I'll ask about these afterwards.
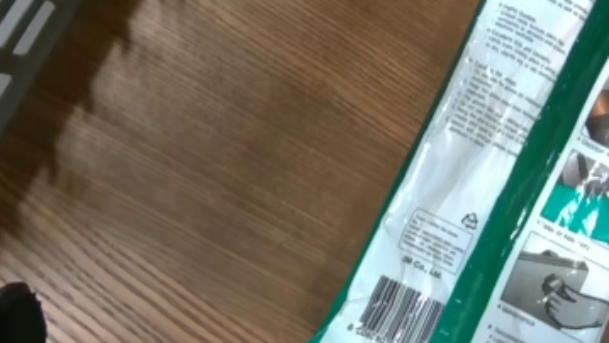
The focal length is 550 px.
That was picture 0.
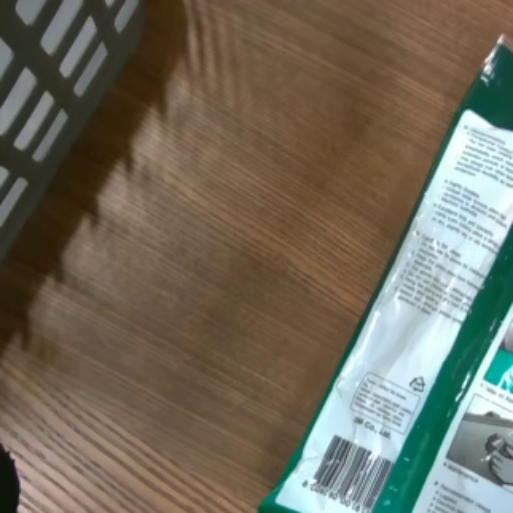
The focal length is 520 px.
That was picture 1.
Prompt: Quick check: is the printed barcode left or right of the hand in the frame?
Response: Right

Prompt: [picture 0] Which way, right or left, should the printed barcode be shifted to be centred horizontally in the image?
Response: Left

